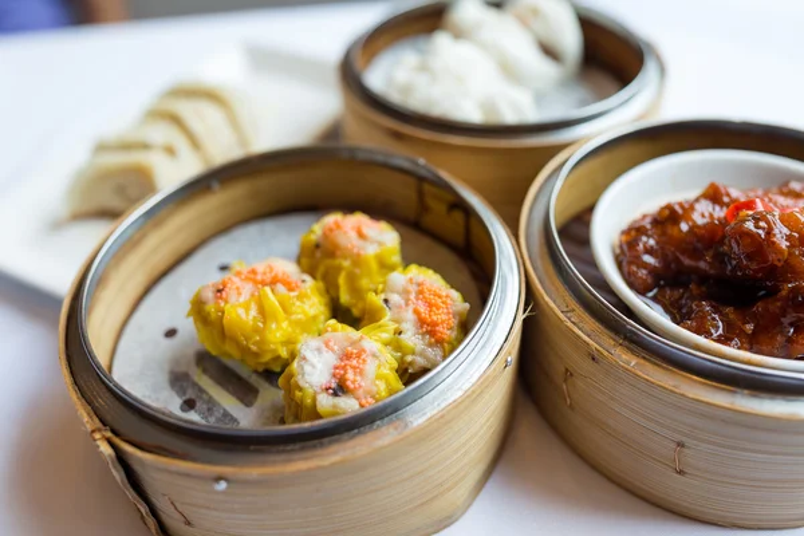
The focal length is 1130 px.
Please tell me whether the point at <310, 386> or the point at <626, 156> is farther from the camera.
The point at <626, 156>
Give the depth of the yellow dumpling wrapper located at <260, 314> relative to the camera. [cm]
37.8 cm
Looking at this photo, what's the depth of the orange roe topping on dumpling located at <255, 280>? [cm]
38.7 cm
